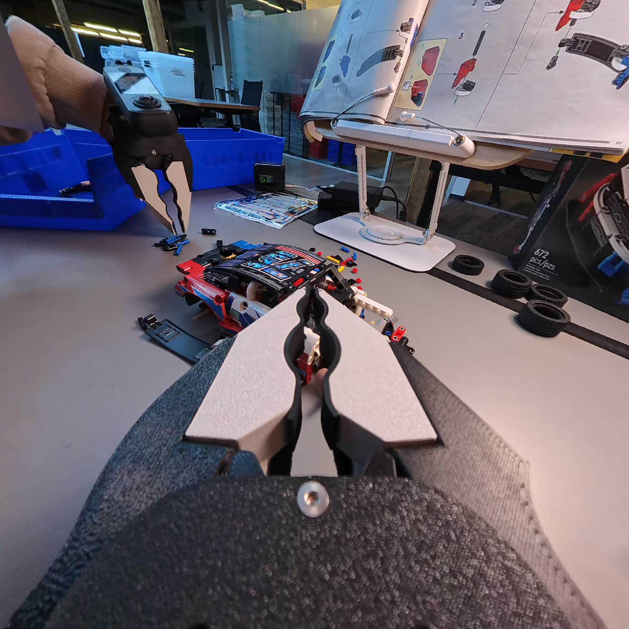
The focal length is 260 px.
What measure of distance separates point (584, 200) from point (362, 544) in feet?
1.54

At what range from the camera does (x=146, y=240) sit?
0.41m

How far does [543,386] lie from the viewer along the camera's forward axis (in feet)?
0.79

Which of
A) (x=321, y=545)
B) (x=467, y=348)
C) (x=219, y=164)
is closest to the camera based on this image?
(x=321, y=545)

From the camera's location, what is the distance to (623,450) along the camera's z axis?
199 mm

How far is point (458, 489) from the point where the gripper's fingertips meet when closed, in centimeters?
11.4

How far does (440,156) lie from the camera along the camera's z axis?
13.21 inches

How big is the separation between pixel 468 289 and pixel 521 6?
0.29m

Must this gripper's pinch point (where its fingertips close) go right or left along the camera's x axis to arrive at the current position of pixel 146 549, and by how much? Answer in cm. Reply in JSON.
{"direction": "left", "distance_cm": 2.8}

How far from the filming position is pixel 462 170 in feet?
4.83

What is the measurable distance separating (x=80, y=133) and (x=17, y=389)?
24.40 inches

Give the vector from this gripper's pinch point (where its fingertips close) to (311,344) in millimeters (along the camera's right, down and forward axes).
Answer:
(-3, 37, 50)

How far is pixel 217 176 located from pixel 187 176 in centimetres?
29.6

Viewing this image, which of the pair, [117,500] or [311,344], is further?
[311,344]

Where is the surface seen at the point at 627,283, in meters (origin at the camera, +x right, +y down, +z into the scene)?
(0.380, -0.037, 0.320)

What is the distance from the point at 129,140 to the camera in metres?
0.32

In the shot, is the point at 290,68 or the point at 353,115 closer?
the point at 353,115

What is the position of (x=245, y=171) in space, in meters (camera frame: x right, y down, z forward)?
(-0.178, -0.371, 0.683)

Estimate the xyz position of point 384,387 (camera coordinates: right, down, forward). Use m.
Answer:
(0.020, 0.021, 0.077)

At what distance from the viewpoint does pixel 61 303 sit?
28.4cm

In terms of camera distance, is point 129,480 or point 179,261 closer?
point 129,480

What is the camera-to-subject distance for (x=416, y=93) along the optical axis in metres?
0.34

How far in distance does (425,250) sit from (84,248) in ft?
1.73

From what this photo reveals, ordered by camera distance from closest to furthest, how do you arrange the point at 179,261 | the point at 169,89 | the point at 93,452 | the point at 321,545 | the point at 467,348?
the point at 321,545, the point at 93,452, the point at 467,348, the point at 179,261, the point at 169,89

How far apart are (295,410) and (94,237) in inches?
19.47

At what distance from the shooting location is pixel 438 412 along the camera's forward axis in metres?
0.07

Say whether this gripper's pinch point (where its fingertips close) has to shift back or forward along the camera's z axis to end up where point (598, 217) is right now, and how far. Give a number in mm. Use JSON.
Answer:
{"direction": "forward", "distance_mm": 171}
